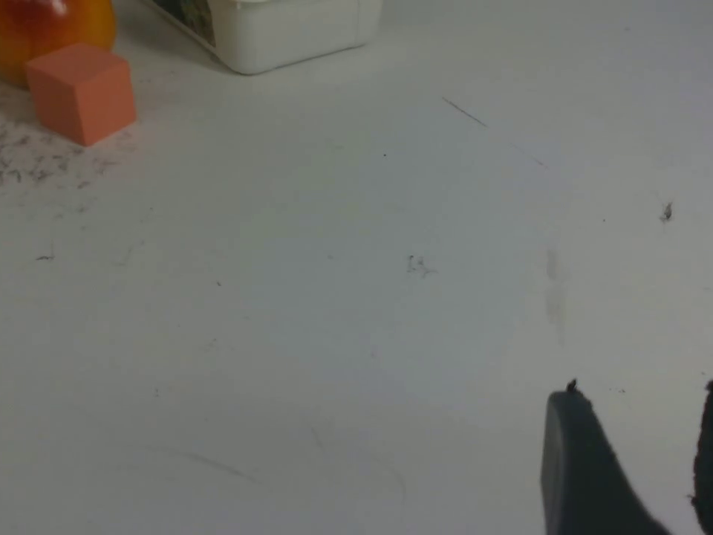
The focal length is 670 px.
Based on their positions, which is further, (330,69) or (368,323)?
(330,69)

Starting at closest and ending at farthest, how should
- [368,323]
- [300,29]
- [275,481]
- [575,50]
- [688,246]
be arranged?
[275,481] < [368,323] < [688,246] < [300,29] < [575,50]

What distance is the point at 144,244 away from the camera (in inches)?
12.01

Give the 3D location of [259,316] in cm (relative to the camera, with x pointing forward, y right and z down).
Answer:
(27.8, -4.0, 2.0)

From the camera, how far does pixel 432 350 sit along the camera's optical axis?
269 millimetres

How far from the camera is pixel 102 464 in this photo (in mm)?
225

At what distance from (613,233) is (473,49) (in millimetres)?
205

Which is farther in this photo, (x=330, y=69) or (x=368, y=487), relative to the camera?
(x=330, y=69)

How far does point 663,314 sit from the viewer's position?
0.961 feet

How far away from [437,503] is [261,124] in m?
0.243

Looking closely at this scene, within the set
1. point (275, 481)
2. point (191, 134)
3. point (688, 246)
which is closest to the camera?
point (275, 481)

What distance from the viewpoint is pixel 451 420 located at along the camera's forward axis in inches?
9.65

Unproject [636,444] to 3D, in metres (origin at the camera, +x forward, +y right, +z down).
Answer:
(0.242, 0.102, 0.065)

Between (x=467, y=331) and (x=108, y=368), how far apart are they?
0.141 metres

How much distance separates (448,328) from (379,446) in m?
0.064

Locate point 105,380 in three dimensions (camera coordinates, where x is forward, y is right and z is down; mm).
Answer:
(250, -91, 41)

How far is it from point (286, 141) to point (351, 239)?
89 millimetres

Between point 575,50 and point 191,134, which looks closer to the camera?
point 191,134

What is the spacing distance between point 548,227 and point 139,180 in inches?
8.05

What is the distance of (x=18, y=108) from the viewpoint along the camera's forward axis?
0.382 metres

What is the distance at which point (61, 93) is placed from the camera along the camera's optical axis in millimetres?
343

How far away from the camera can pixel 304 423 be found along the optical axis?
24.0 cm

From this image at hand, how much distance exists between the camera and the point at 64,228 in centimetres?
31.1
